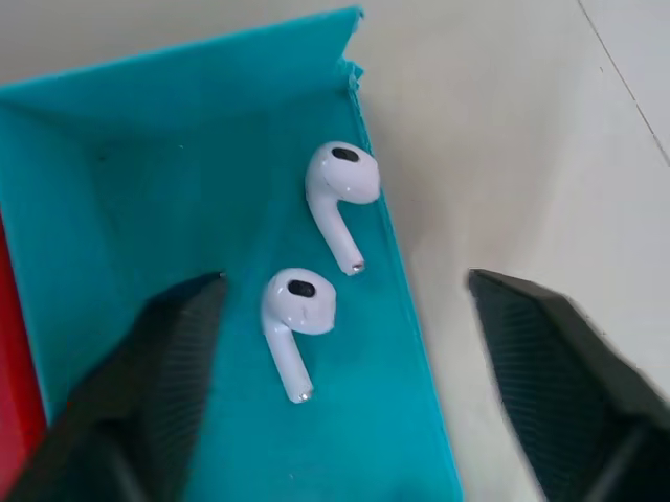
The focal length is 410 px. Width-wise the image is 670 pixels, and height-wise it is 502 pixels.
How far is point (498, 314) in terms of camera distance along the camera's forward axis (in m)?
0.086

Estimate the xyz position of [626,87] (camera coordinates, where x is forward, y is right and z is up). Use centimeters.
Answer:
(13.5, 9.9, 5.4)

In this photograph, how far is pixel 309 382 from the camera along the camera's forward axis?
111 mm

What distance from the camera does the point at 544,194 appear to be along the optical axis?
5.23 inches

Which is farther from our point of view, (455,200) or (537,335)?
(455,200)

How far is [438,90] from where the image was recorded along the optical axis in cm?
13.2

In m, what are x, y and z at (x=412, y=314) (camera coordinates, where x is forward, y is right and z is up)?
(0.119, 0.024, -0.019)

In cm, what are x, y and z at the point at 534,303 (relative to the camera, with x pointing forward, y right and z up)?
(7.3, 3.7, -1.0)

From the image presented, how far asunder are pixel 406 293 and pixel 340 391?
0.034 meters

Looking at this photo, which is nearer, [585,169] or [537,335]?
[537,335]

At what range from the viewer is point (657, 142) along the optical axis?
5.32 inches

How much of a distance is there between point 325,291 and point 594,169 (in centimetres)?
9.9

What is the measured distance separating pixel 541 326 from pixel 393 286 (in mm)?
53

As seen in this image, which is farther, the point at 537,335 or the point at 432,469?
the point at 432,469

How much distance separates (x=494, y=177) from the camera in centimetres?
13.2

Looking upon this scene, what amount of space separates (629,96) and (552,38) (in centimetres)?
3.2

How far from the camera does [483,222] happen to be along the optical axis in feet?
0.431

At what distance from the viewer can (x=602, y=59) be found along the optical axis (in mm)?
135

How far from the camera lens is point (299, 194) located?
122 millimetres

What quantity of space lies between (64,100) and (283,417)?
9.6 cm

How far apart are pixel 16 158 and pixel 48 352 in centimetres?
4.4
